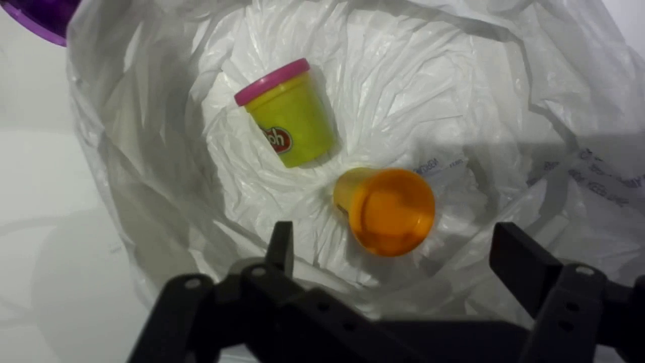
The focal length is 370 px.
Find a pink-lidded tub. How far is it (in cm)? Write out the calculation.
Position in the image: (297, 123)
Endpoints: (267, 74), (311, 161)
Size in pixels = sqrt((311 - 267)^2 + (161 - 74)^2) = 97 px
Actual size: about 5.6 cm
Depth = focal length * actual size / size in pixels = 370 * 5.6 / 97 = 21.4 cm
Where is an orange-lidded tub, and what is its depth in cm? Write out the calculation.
Position in the image: (390, 212)
Endpoints: (381, 256), (385, 168)
Size in pixels = sqrt((385 - 381)^2 + (256 - 168)^2) = 88 px
Actual size: about 4.8 cm
Depth = focal length * actual size / size in pixels = 370 * 4.8 / 88 = 20.2 cm
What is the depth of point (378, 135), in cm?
24.8
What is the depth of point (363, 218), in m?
0.20
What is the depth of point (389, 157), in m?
0.25
